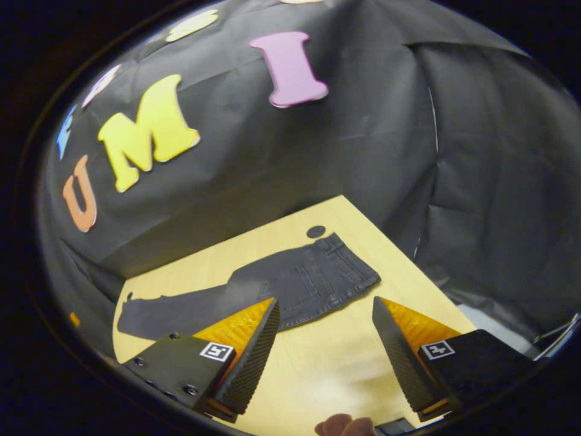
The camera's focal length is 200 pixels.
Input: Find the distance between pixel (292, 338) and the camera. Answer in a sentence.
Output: Pixel (292, 338) lies at roughly 25.2 cm from the camera.
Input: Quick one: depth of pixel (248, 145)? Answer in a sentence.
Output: From the lens, pixel (248, 145) is about 46.2 cm away.
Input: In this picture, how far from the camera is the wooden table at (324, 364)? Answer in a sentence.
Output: In this image, the depth of the wooden table at (324, 364) is roughly 19.5 cm.
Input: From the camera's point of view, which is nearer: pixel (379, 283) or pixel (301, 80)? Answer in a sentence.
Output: Comparing pixel (379, 283) and pixel (301, 80), the smaller distance from the camera belongs to pixel (379, 283).
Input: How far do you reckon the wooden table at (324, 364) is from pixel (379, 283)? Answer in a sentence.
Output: The wooden table at (324, 364) and pixel (379, 283) sit about 18.2 cm from each other.
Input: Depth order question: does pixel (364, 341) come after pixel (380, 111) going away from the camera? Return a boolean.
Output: False
